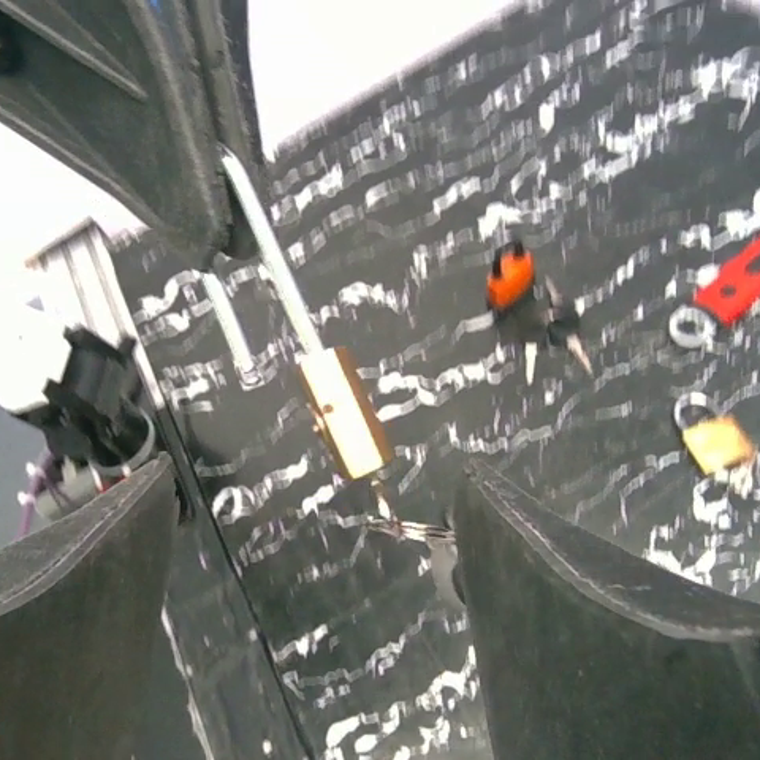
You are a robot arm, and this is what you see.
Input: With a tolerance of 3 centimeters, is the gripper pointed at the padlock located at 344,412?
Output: yes
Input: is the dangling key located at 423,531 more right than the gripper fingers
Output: yes
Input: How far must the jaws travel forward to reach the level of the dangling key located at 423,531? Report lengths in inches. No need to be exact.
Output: 6 inches
